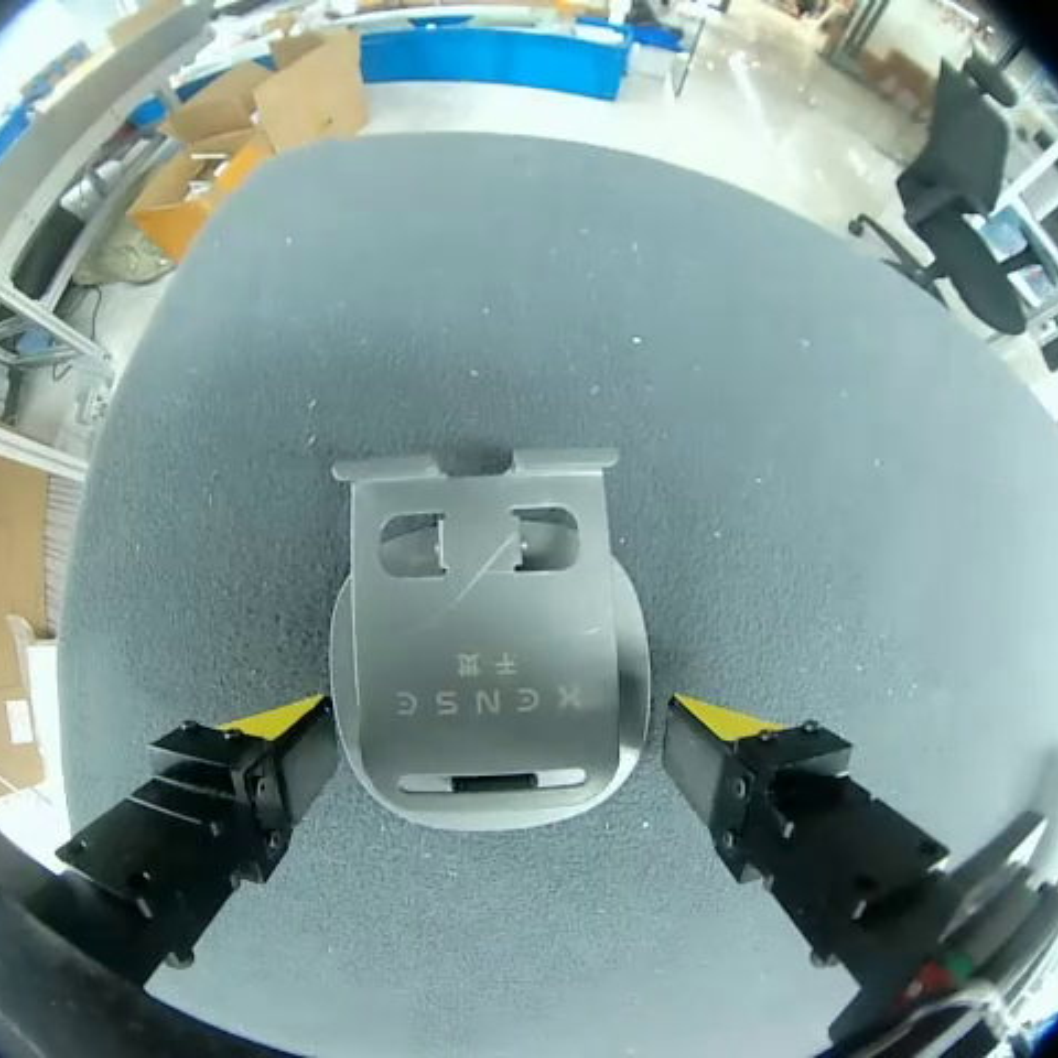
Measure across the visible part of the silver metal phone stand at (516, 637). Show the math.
True size ≈ 8.5 cm
Edge pixels: (331, 648), (643, 630)
Size in the image = √((643 − 331)² + (648 − 630)²) = 313 px
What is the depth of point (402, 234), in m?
0.137
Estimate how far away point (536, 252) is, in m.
0.136
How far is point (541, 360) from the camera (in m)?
0.130
